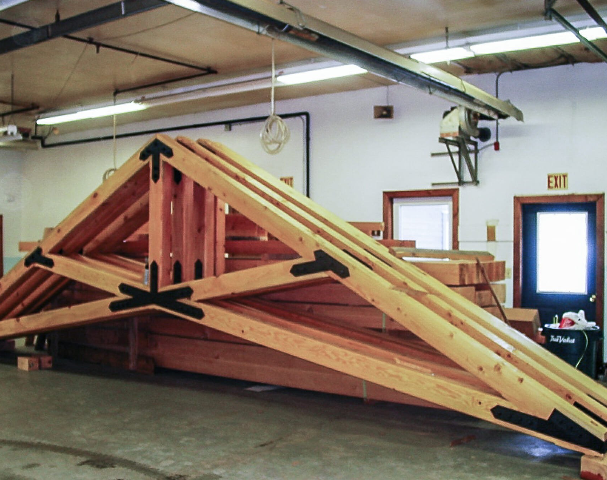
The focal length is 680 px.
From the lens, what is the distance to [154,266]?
6256mm

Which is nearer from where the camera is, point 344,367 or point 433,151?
point 344,367

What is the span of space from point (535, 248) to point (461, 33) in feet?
9.66

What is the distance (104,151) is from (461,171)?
25.8ft

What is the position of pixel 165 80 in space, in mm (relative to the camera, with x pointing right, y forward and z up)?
(-2119, 10454, 2442)

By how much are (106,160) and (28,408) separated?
8.60m

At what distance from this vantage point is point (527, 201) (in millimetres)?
8937

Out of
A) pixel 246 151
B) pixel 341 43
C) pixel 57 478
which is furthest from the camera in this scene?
pixel 246 151

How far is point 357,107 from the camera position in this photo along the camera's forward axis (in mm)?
10408

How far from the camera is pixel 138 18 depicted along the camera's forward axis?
7418 millimetres

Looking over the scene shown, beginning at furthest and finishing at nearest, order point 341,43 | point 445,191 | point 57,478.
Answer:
1. point 445,191
2. point 341,43
3. point 57,478

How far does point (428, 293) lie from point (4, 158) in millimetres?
12764

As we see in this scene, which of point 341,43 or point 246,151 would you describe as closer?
point 341,43

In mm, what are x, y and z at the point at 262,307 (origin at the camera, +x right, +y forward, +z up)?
(-378, 6228, -612)

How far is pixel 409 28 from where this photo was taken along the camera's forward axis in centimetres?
785

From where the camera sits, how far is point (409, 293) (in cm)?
502

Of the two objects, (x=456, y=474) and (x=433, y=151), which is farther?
(x=433, y=151)

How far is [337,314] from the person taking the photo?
6511 mm

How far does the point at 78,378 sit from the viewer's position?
750 centimetres

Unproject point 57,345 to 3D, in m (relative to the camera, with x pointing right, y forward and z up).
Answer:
(-3.25, 8.95, -1.39)

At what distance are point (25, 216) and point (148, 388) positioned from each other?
9.97 meters

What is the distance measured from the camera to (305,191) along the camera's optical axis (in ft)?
36.1

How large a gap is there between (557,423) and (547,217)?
508 cm
